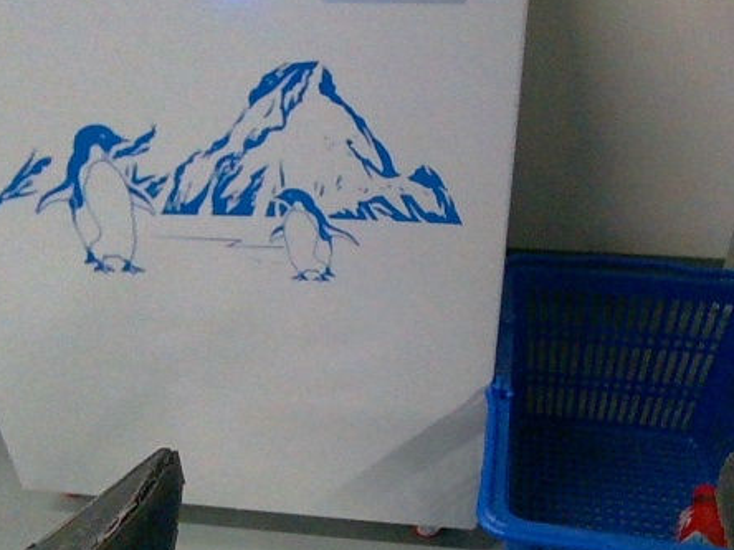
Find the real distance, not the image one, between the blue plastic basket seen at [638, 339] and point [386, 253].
0.438 metres
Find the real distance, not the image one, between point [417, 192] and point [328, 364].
0.185 metres
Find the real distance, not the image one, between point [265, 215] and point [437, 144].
0.149 metres
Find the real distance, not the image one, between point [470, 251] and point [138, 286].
0.291 metres
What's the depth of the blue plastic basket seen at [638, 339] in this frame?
0.817 metres
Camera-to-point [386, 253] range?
0.546 metres
